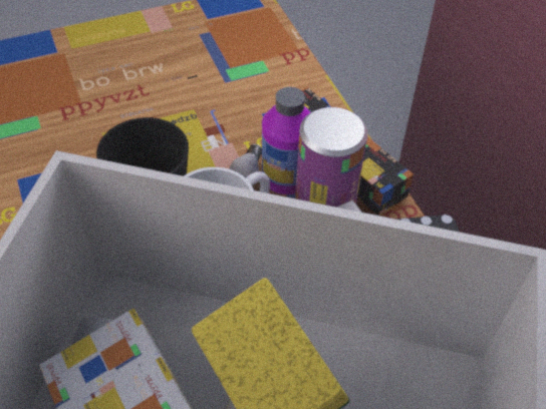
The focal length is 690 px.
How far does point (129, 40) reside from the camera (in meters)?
0.944

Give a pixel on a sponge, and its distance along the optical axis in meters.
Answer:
(269,368), 0.493 meters

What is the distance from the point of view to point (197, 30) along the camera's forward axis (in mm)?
961

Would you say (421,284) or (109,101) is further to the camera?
(109,101)

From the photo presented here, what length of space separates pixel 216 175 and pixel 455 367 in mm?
290

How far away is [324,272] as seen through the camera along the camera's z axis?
1.978 ft

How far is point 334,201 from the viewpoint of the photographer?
0.704m

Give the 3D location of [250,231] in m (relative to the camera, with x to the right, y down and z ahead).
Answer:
(-0.019, 0.022, 0.584)

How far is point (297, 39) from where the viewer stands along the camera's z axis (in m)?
0.952

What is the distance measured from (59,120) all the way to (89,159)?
0.984 feet

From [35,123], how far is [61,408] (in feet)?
1.395

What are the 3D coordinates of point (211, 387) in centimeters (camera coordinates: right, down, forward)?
(-5.5, 16.4, 62.7)

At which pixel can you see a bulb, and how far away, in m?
(247,161), 0.764 m

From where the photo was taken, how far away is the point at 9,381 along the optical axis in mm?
564

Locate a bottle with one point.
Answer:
[283,139]

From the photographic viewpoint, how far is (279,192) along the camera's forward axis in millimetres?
777

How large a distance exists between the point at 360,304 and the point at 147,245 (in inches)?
7.96

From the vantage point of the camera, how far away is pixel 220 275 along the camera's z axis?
0.649m
